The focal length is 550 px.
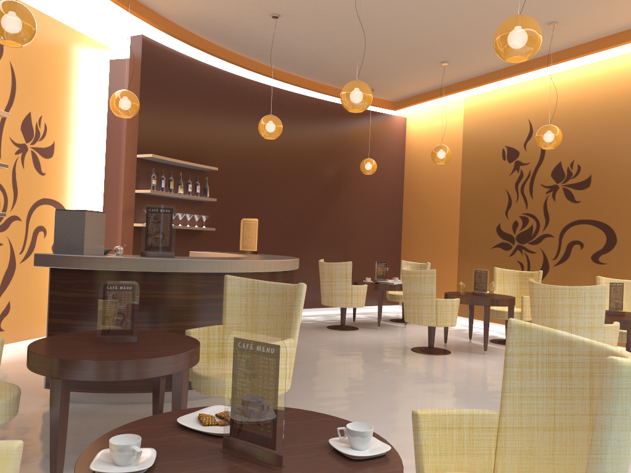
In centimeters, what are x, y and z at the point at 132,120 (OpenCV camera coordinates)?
(-232, -147, 693)

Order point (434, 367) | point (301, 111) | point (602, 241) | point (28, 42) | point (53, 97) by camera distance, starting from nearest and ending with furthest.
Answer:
point (28, 42), point (434, 367), point (53, 97), point (602, 241), point (301, 111)

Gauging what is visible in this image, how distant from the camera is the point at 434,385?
197 inches

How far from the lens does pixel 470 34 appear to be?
6.96m

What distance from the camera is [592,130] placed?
7423 mm

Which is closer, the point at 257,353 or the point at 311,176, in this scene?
the point at 257,353

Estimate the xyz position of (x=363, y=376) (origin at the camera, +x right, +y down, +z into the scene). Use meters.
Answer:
(0.46, 1.35, 5.24)

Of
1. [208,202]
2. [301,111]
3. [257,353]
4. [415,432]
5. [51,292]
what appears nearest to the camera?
[257,353]

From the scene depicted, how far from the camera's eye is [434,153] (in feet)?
26.1

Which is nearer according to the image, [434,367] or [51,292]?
[51,292]

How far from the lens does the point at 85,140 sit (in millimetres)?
7068

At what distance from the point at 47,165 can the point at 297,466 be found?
20.1 ft

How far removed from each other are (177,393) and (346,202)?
7476 millimetres

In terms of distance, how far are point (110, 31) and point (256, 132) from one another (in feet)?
8.53

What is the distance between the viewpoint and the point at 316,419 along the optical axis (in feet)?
5.98

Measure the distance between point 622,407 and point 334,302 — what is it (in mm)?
6558

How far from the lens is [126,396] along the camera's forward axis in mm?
4091

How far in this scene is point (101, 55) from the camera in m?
7.29

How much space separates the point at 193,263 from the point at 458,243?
247 inches

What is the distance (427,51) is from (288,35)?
1.96m

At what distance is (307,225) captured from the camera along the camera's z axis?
9.52 meters

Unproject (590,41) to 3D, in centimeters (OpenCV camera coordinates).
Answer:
(353, -251, 703)

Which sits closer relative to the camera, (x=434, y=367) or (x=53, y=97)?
(x=434, y=367)
